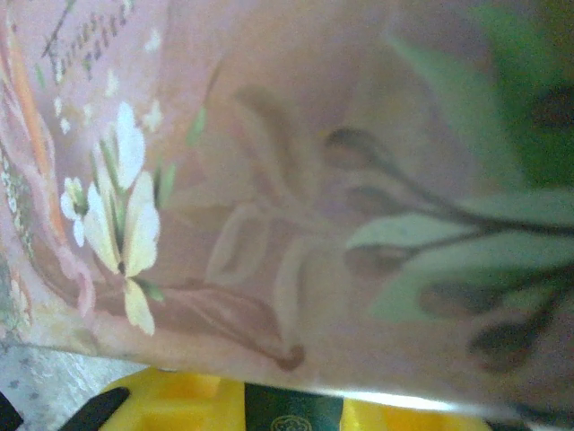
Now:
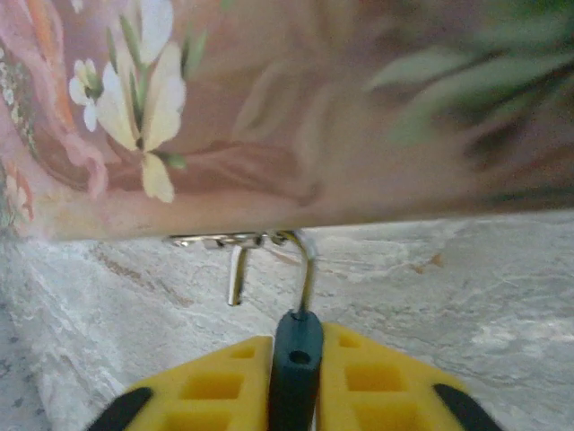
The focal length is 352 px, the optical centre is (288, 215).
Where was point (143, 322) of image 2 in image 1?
hidden
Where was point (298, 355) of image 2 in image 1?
moved
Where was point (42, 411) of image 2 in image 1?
out of view
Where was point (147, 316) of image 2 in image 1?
hidden
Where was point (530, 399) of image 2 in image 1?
out of view
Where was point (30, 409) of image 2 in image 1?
out of view
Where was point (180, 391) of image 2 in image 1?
on the gripper
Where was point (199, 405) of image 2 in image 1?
on the gripper
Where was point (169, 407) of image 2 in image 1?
on the gripper
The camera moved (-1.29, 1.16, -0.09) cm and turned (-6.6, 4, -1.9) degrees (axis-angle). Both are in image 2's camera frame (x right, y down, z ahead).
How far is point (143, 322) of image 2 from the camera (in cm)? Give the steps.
In image 1: hidden, so can't triangulate
Estimated depth ≈ 25.2 cm
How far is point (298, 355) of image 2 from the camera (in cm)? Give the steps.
In image 1: it moved, so can't triangulate
Estimated depth ≈ 7.6 cm
